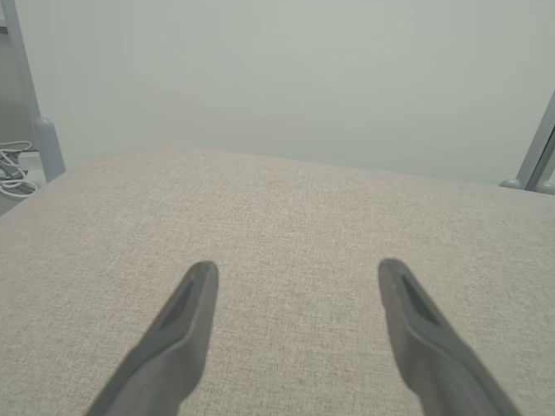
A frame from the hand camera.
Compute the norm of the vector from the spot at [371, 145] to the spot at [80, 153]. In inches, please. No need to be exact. 24 inches.
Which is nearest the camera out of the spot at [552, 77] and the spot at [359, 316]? The spot at [359, 316].
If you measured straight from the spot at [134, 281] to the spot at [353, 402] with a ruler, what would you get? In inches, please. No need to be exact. 6 inches.
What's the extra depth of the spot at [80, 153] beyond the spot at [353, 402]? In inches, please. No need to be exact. 28 inches.
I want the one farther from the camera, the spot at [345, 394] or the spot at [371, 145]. The spot at [371, 145].
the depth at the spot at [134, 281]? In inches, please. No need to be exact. 10 inches.
